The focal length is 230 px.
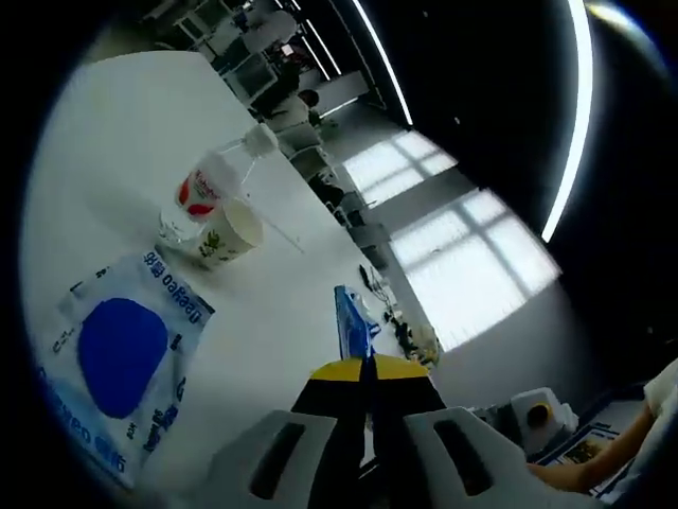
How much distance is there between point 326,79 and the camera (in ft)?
14.114

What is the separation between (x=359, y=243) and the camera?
224.9 centimetres

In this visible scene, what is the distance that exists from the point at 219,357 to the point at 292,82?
2344 mm

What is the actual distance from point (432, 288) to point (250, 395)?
258.5 centimetres

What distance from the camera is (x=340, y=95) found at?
4.454 meters

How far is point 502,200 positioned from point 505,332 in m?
1.857

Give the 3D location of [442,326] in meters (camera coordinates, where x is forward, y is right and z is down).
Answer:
(2.355, 0.915, 0.720)

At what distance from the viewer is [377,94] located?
14.652ft

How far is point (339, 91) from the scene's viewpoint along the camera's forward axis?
4353 mm

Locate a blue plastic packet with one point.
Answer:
(351, 316)

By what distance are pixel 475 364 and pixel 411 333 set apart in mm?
1049

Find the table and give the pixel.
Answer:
(127, 117)

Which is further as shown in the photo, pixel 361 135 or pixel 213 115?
pixel 361 135

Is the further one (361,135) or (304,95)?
(361,135)

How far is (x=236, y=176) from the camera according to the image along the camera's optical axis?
0.178 m

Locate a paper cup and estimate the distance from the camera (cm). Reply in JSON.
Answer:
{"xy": [236, 230], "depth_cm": 23.5}

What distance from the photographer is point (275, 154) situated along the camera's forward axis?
802 mm

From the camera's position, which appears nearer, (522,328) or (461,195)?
(522,328)

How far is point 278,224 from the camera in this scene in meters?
0.532

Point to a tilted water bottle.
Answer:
(217,180)

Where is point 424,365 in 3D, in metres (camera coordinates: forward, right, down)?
(1.520, 0.474, 0.775)
